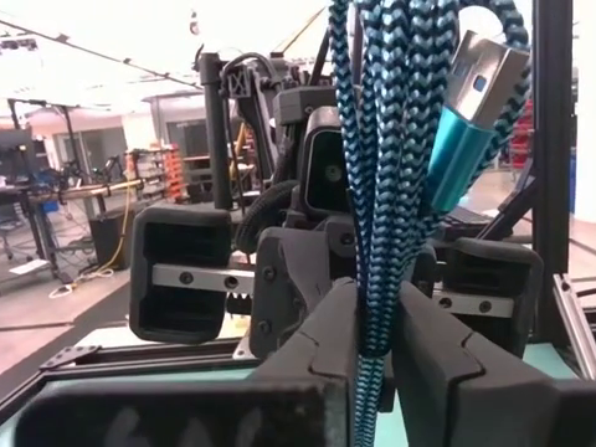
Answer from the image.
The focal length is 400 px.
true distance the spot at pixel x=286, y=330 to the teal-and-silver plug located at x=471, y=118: 125 millimetres
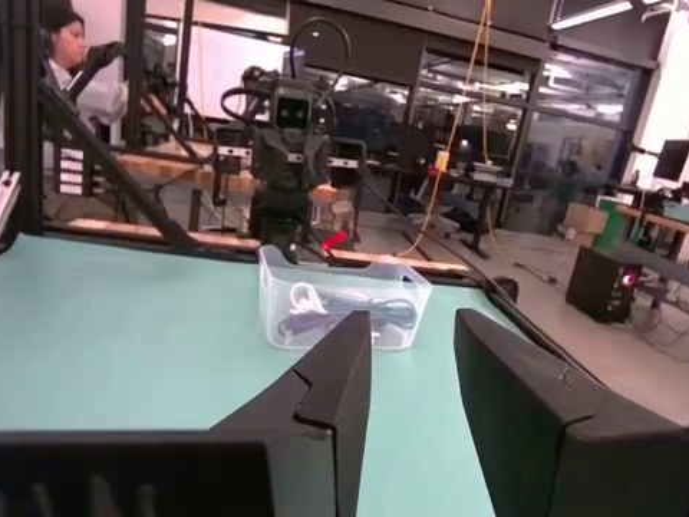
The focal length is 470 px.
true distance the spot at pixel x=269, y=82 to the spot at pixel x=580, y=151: 5322 millimetres
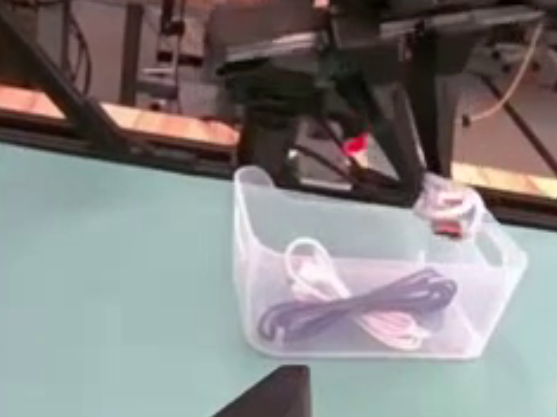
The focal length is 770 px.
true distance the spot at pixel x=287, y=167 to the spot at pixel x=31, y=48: 238 millimetres
